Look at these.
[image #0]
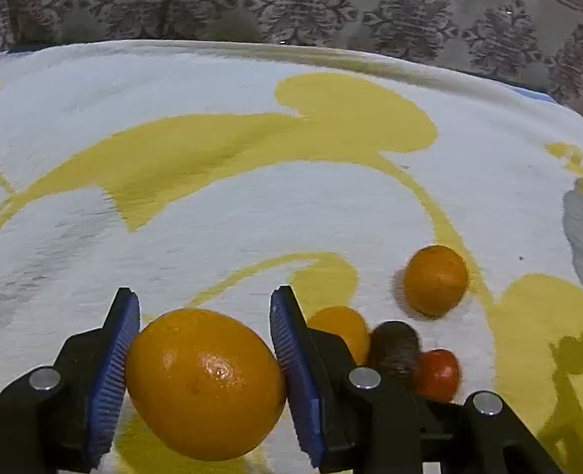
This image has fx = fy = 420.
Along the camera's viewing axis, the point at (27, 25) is 39 cm out.
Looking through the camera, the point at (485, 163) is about 35 cm away.
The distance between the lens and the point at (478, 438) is 7 cm.
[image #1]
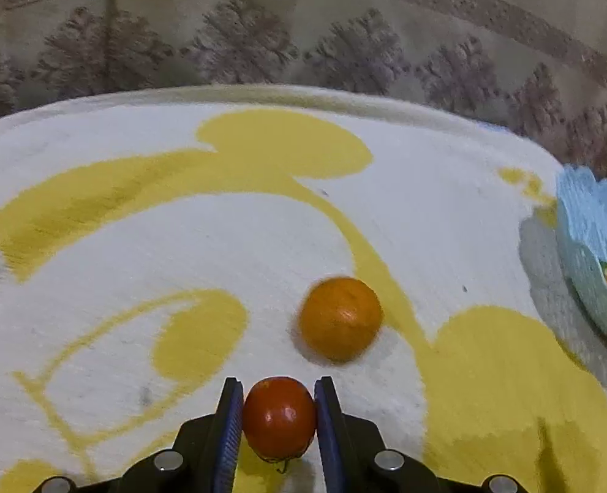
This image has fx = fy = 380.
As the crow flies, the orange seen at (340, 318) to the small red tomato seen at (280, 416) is 7 cm.
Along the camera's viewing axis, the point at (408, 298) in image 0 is 23 cm out.
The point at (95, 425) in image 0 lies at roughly 7 cm from the camera.
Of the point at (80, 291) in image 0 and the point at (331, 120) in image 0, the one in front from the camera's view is the point at (80, 291) in image 0.
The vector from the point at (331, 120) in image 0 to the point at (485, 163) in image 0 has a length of 15 cm.
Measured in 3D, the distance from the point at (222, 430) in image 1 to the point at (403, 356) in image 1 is 12 cm.
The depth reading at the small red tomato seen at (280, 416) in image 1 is 10 cm.
